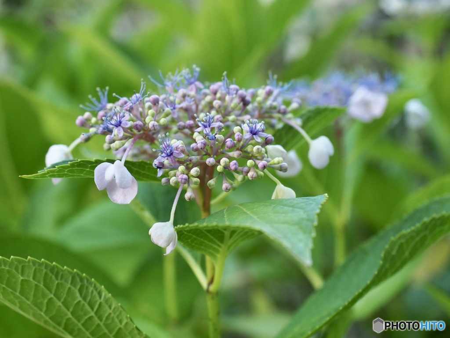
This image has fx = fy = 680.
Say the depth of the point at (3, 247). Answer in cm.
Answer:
About 31.9 cm from the camera.
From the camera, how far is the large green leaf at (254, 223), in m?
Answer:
I'd say 0.209 m.
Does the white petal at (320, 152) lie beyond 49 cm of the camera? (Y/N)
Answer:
N
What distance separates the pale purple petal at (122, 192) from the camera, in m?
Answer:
Somewhere near 0.234 m.
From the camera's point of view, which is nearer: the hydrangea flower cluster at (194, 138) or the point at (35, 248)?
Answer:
The hydrangea flower cluster at (194, 138) is closer.
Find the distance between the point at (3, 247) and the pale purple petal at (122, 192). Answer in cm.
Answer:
Roughly 11.3 cm in a straight line.
